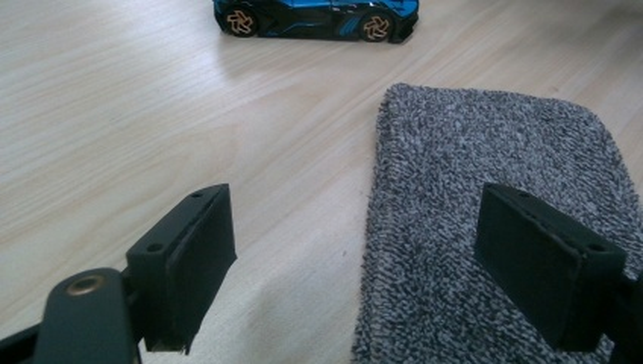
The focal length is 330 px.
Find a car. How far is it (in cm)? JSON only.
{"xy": [373, 20], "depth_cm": 21.5}
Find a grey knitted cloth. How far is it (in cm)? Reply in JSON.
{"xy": [463, 138], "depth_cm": 15.3}
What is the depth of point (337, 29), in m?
0.22
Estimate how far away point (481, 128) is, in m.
0.16
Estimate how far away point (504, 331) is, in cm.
10.6
